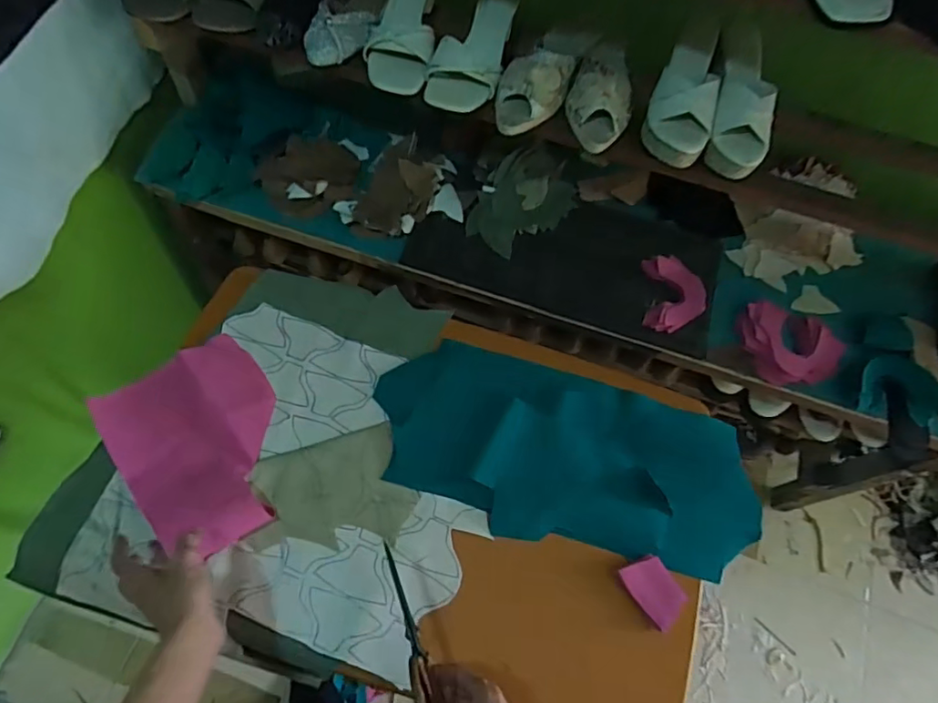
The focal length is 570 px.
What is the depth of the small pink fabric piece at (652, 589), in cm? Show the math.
Opposite edges: (627, 564), (675, 622)
Physical size ≈ 9.2 cm
Size in the image = sqrt((675 - 627)^2 + (622 - 564)^2) = 75 px
Depth = focal length * physical size / size in the image = 570 * 9.2 / 75 = 69.9 cm
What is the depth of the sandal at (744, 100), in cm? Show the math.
Opposite edges: (753, 23), (730, 180)
Physical size ≈ 21.7 cm
Size in the image = sqrt((753 - 730)^2 + (180 - 23)^2) = 159 px
Depth = focal length * physical size / size in the image = 570 * 21.7 / 159 = 77.8 cm
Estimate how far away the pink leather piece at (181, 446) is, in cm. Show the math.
Opposite edges: (163, 365), (253, 532)
Physical size ≈ 24.0 cm
Size in the image = sqrt((253 - 163)^2 + (532 - 365)^2) = 190 px
Depth = focal length * physical size / size in the image = 570 * 24.0 / 190 = 72.0 cm
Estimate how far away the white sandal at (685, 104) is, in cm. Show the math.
Opposite edges: (708, 21), (666, 164)
Physical size ≈ 20.3 cm
Size in the image = sqrt((708 - 666)^2 + (164 - 21)^2) = 149 px
Depth = focal length * physical size / size in the image = 570 * 20.3 / 149 = 77.7 cm
